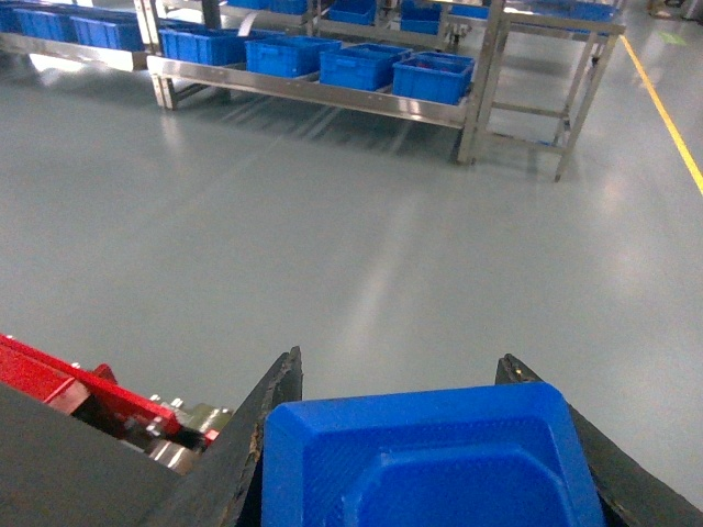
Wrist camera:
Say the depth of the spot at 244,421. Tell me briefly.
=> About 0.077 m from the camera.
Looking at this photo, what's the depth of the spot at 188,433? Answer in a sentence.
=> It's about 0.380 m away.
how far is it the spot at 199,67 to the spot at 252,463
Answer in a sentence.
=> I get 2.882 m.
